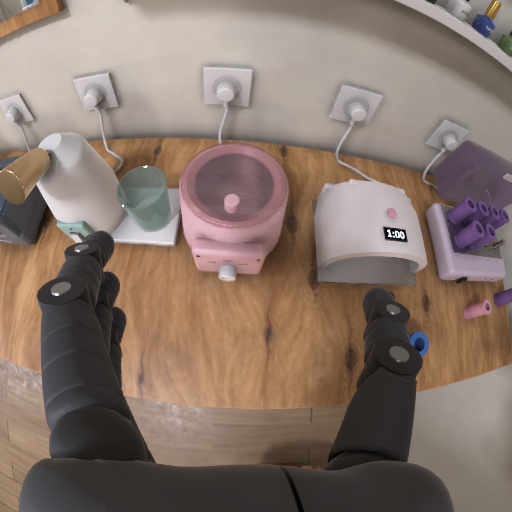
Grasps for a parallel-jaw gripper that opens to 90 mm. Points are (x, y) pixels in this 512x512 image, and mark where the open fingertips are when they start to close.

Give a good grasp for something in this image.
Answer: [[474, 299], [478, 322]]

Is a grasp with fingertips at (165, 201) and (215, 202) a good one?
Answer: Yes

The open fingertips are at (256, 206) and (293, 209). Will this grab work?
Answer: Yes

